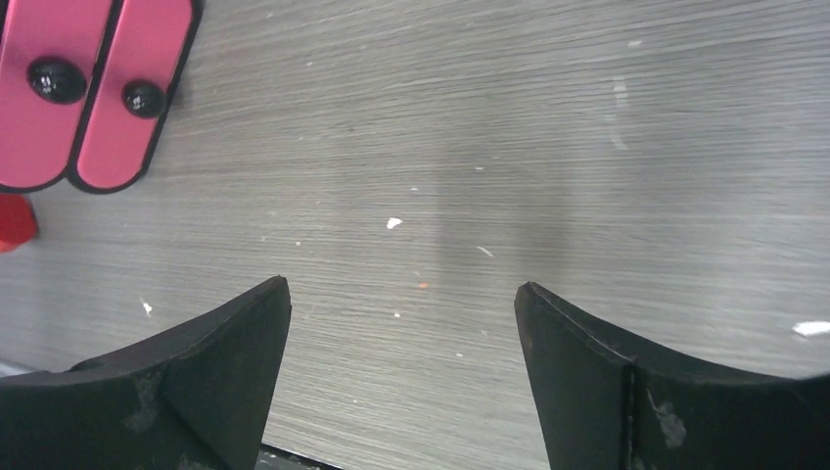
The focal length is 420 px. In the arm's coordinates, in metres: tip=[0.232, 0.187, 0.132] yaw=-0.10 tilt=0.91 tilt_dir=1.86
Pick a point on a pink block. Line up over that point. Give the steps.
Pink block: pixel (53, 28)
Spot straight below the gripper: (492, 259)
Offset right in the picture ≈ -0.252 m
Offset up in the picture ≈ 0.145 m
Picture right, in the arm's axes = (cos(yaw), sin(yaw)) = (cos(-0.10), sin(-0.10)) = (0.995, -0.100)
Picture up, in the arm's axes = (-sin(yaw), cos(yaw)) = (0.100, 0.995)
Move = offset right × picture right + offset up × picture up = -0.252 × (0.995, -0.100) + 0.145 × (0.100, 0.995) = (-0.236, 0.169) m
Goal = tip + move = (0.232, 0.187) + (-0.236, 0.169) = (-0.004, 0.356) m
Length of the move = √((-0.236)² + 0.169²) = 0.290 m
Lined up before the move (within 0.02 m)? 0.290 ≥ 0.02, so no
